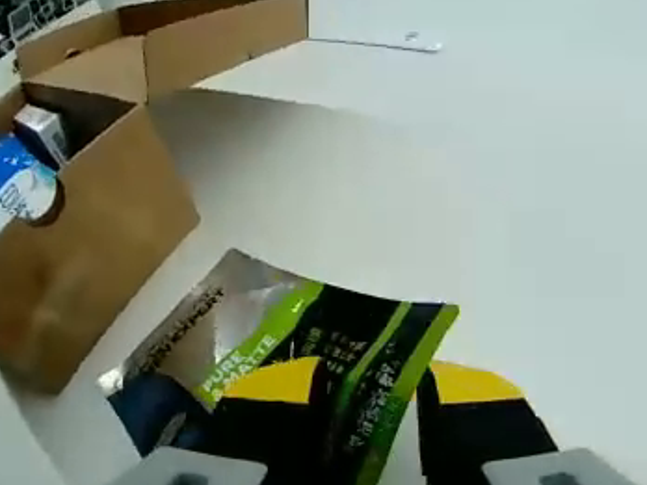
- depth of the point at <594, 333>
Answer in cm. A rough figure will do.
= 16
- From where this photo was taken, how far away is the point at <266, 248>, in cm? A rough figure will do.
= 24
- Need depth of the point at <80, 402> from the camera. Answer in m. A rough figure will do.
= 0.18
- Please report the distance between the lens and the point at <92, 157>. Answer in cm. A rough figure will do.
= 18
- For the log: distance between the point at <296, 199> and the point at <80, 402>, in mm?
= 194
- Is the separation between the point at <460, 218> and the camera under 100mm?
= Nope.
